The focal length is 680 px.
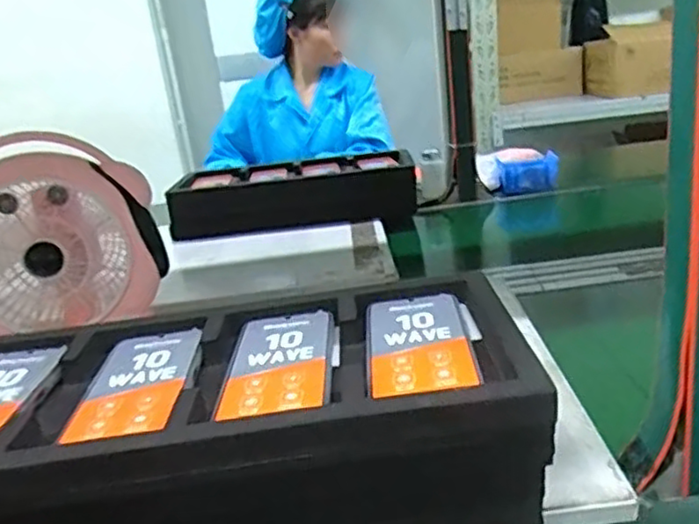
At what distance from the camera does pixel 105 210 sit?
87.6 cm

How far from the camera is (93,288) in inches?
35.73

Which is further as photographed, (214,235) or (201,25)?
(201,25)

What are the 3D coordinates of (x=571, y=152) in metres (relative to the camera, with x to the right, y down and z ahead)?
(0.739, -0.365, 2.235)

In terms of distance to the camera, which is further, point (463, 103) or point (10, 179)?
point (463, 103)

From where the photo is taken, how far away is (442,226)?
1.471 m

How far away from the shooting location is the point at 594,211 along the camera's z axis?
1.435 meters

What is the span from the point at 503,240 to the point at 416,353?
949mm

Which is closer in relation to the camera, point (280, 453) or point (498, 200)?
point (280, 453)

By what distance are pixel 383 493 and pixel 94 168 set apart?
1.832ft

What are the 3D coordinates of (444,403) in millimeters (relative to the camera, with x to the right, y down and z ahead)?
(60, 89, 424)

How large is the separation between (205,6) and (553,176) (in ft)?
5.258

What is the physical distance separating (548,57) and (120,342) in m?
2.237

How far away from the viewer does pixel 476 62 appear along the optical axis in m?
2.205

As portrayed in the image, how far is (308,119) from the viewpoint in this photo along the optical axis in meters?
1.805

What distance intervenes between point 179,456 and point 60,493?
0.081m

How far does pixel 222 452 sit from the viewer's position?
42.6cm

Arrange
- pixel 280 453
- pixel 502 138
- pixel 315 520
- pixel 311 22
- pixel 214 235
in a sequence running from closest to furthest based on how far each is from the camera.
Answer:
pixel 280 453 < pixel 315 520 < pixel 214 235 < pixel 311 22 < pixel 502 138

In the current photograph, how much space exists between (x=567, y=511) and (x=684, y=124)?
28.8 cm

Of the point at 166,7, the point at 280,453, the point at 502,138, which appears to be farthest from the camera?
the point at 166,7

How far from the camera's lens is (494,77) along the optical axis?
2255mm

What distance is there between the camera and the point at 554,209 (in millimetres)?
1436

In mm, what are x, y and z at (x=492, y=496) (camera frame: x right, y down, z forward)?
(99, 161, 463)
